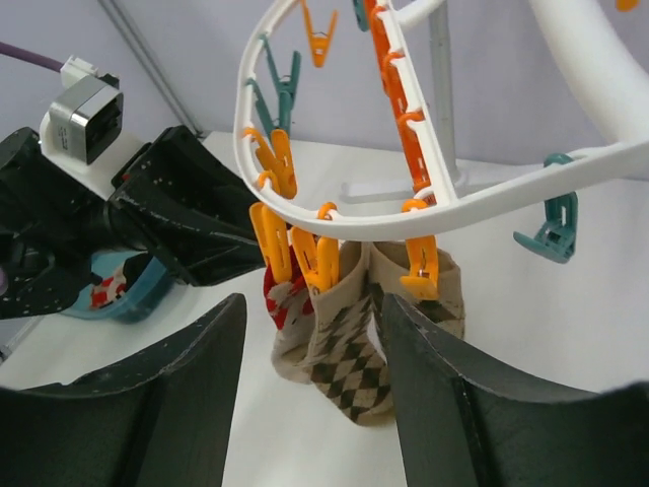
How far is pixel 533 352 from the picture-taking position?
463mm

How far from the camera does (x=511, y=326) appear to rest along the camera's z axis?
0.488 m

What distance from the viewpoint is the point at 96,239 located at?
327mm

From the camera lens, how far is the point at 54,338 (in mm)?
718

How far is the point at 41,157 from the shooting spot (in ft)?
0.931

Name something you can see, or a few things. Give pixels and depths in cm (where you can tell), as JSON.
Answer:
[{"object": "red sock", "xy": [276, 294], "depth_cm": 26.9}, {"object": "argyle socks", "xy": [355, 346]}]

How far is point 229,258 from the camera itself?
0.300 m

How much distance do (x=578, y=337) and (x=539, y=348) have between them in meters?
0.045

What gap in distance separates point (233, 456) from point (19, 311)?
29.6cm

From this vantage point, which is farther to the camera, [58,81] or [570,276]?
[58,81]

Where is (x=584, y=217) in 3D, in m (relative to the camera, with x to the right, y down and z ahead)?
(0.363, -0.041, 0.549)

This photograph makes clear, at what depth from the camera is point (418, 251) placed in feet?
0.690

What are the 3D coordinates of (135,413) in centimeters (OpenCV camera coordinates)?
(-3.1, 2.7, 6.5)

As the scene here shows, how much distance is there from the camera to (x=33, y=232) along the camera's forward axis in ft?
1.020

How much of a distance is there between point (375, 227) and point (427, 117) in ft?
0.227

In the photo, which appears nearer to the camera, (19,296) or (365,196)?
(19,296)

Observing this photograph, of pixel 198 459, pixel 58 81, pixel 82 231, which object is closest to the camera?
pixel 198 459

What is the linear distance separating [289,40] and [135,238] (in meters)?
0.516
